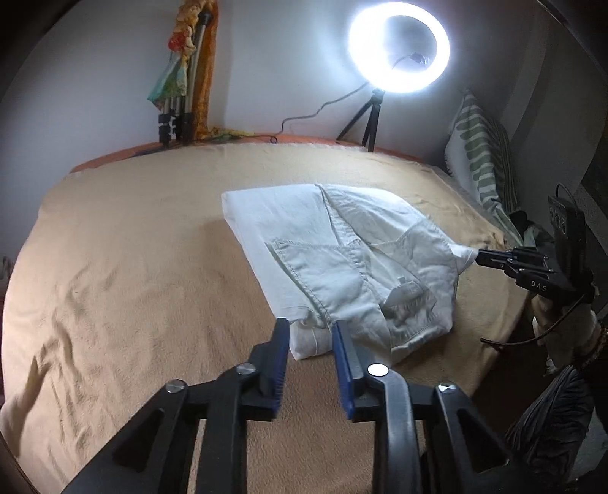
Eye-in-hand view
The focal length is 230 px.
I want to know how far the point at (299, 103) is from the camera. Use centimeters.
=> I'd estimate 49.4 centimeters.
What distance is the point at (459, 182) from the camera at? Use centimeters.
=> Roughly 76.0 centimeters from the viewpoint.
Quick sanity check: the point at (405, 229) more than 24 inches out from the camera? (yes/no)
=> No.
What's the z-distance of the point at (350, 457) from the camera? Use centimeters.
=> Depth: 12.2 centimeters.
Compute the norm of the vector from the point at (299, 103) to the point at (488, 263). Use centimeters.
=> I'd say 54.1 centimeters.
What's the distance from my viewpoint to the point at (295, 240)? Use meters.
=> Roughly 0.213 meters.
